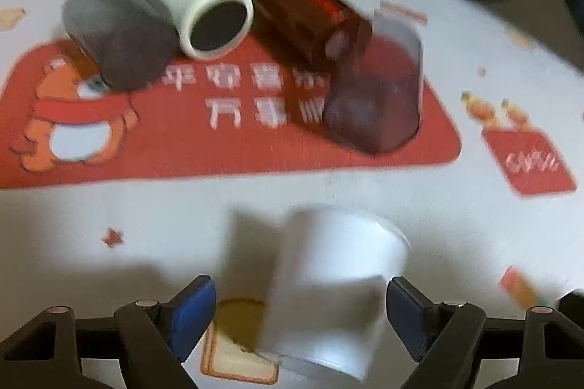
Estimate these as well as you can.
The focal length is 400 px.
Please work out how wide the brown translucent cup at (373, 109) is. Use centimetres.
approx. 5.8 centimetres
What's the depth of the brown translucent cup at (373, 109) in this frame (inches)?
approx. 9.7 inches
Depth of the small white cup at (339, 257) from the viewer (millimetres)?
approx. 144 millimetres
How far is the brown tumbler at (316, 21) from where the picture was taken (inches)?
approx. 11.7 inches
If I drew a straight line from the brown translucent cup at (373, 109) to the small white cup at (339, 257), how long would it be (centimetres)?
approx. 13.2 centimetres
